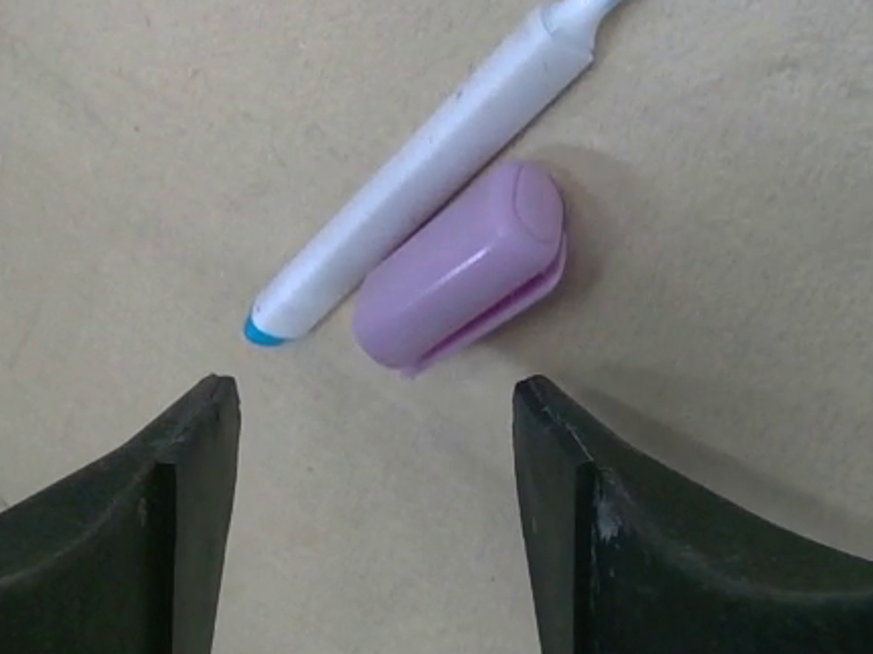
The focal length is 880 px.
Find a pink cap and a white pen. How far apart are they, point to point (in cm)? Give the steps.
Pink cap: pixel (479, 264), depth ~ 14.2 cm
White pen: pixel (543, 55), depth ~ 14.1 cm
Difference across the image ~ 3.5 cm
Depth difference = 14.2 - 14.1 = 0.1 cm
Straight-line distance = sqrt(difference across the image**2 + depth difference**2) = sqrt(3.5**2 + 0.1**2) = 3.5 cm
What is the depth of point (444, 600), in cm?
19.2
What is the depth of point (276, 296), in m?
0.181
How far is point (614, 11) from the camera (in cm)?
13.9
